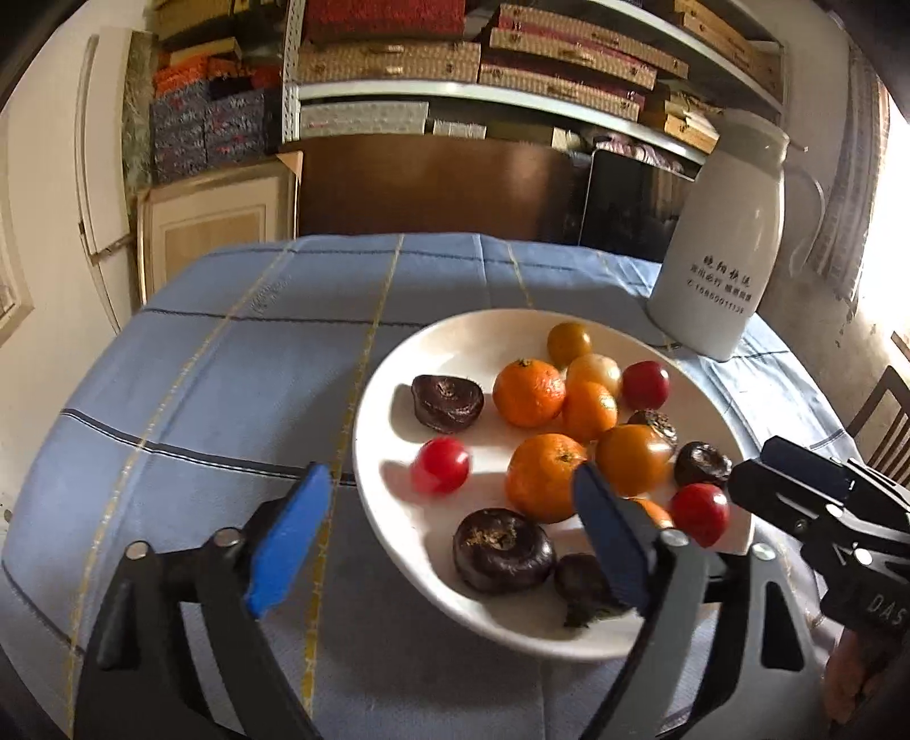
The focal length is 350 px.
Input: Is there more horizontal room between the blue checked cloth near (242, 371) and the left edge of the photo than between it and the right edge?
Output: no
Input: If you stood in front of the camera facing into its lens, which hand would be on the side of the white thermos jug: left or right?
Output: left
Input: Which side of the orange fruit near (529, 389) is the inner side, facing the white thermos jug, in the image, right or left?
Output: right
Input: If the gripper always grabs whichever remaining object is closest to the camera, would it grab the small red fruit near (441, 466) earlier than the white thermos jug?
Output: yes
